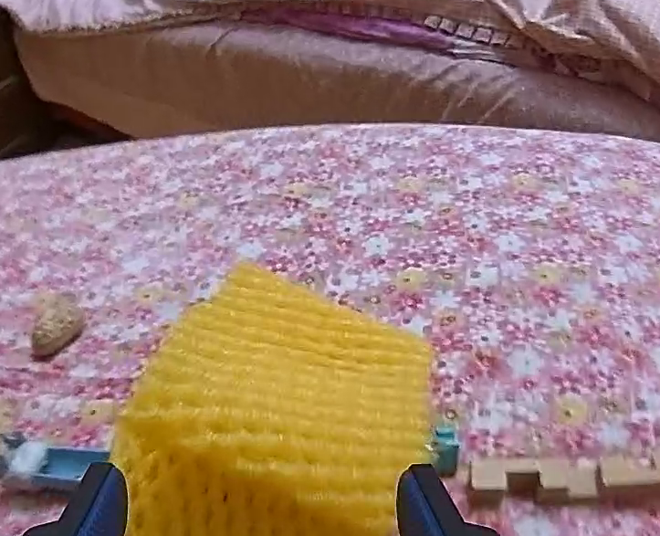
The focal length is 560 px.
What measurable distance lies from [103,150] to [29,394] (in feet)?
0.697

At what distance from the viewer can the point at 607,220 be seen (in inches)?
10.17

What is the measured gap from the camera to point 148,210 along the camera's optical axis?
307 mm

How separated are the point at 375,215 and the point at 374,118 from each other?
526mm

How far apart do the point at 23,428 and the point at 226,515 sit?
12.5 centimetres

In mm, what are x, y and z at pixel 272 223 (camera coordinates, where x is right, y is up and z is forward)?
(-28, 22, 281)

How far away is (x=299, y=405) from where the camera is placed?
5.57 inches

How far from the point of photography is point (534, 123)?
2.039 feet

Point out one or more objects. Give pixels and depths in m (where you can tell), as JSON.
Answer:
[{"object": "bed", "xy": [415, 5], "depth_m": 0.713}, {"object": "yellow foam fruit net", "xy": [278, 452]}]

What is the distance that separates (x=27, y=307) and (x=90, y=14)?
3.812 feet

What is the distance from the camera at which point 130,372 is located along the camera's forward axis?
0.219 metres

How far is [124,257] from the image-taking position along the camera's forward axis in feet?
0.920

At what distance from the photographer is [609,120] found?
571mm

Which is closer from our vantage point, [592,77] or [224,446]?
[224,446]

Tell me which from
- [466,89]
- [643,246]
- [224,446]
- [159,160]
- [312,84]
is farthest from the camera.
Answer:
[312,84]

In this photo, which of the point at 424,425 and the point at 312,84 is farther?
the point at 312,84

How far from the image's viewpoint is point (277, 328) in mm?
163

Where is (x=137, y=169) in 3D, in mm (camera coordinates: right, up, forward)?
(-122, 65, 345)
